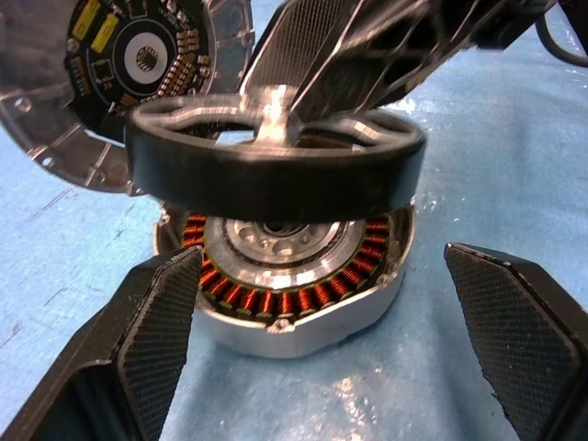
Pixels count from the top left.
Looking at point column 479, row 209 and the motor housing at column 289, row 294, the camera sits closer to the motor housing at column 289, row 294.
The Euclidean distance from the motor housing at column 289, row 294 to point column 406, row 288 measures 0.051 meters.
Measured from the camera, point column 36, row 373 is 0.132 meters away.
The depth at point column 75, row 128 is 0.101 meters.
The difference in camera distance, point column 406, row 288 minus point column 167, row 319, is 0.065 meters.
Between point column 487, row 144 and point column 137, row 17, the one lying at greater depth is point column 487, row 144.
Measured point to point, point column 167, row 319 and point column 137, row 17 are 0.085 meters apart.
